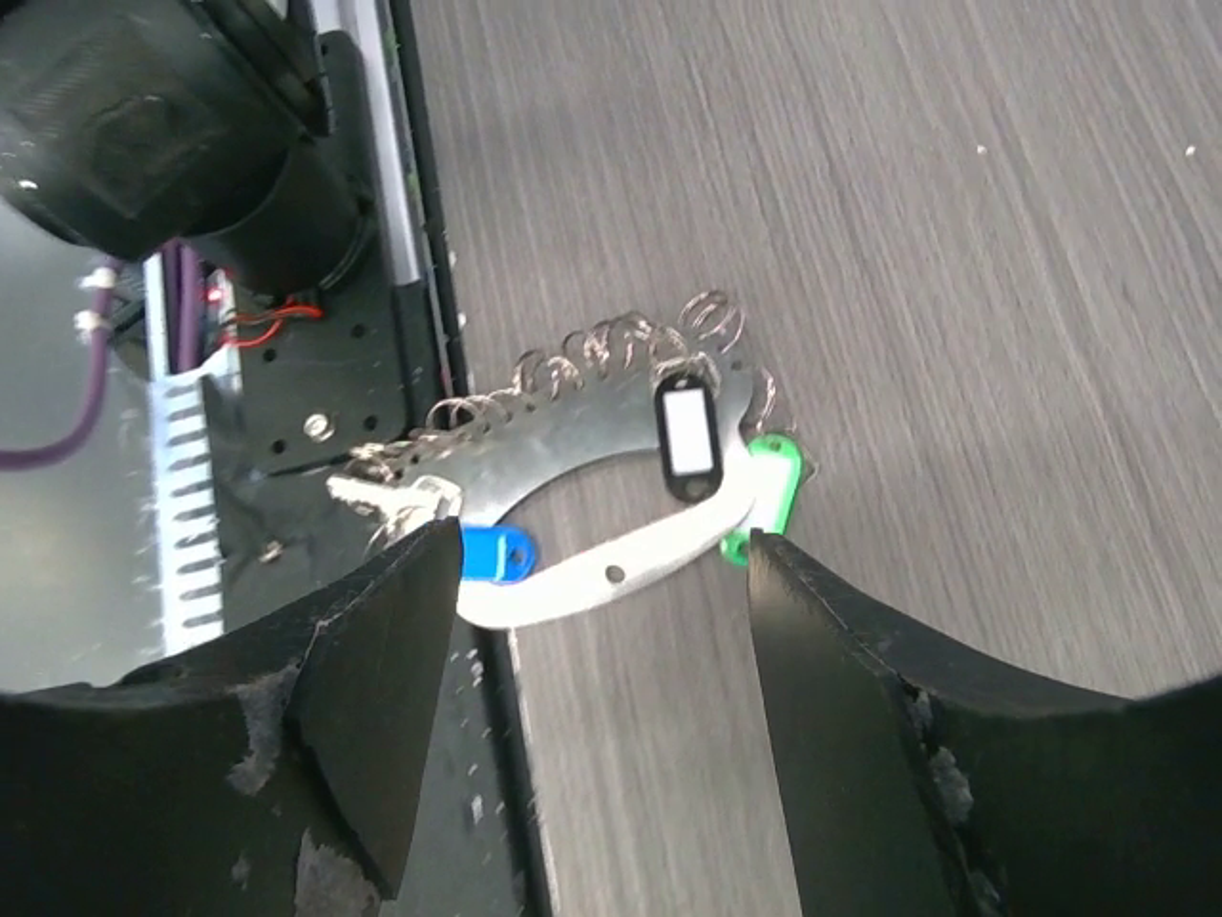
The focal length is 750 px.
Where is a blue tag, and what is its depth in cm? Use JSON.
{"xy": [499, 553], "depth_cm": 27.5}
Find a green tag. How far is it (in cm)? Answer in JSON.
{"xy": [774, 453], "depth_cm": 27.0}
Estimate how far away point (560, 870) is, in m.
0.257
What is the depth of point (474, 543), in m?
0.277
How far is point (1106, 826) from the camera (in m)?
0.048
